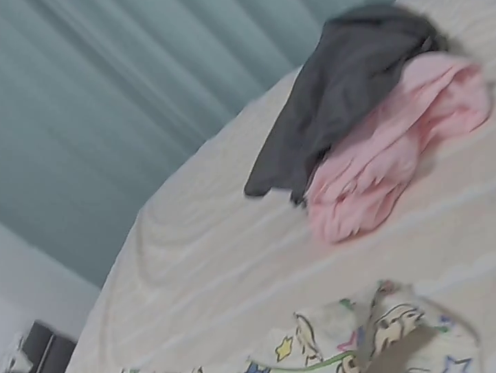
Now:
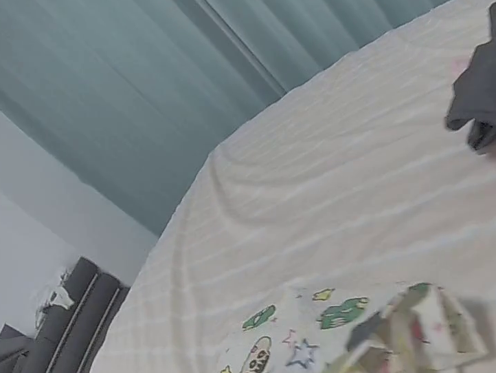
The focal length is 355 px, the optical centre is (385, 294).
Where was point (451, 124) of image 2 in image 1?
[252, 194]
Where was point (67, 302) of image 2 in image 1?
[26, 367]
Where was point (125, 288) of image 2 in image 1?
[72, 350]
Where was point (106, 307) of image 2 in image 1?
[62, 369]
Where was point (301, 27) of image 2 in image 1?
[211, 79]
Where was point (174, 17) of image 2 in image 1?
[94, 83]
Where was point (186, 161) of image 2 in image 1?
[124, 217]
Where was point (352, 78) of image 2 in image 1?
[246, 130]
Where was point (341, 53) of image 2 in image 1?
[252, 99]
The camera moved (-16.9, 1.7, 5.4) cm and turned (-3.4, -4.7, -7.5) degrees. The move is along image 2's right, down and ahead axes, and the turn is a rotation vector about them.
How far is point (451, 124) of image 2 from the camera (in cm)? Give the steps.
In image 1: (252, 194)
Lens distortion: too large to triangulate
Depth by eye: about 33.2 cm
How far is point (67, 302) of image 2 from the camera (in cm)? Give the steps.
In image 1: (26, 367)
Lens distortion: too large to triangulate
Depth by eye: about 180.7 cm
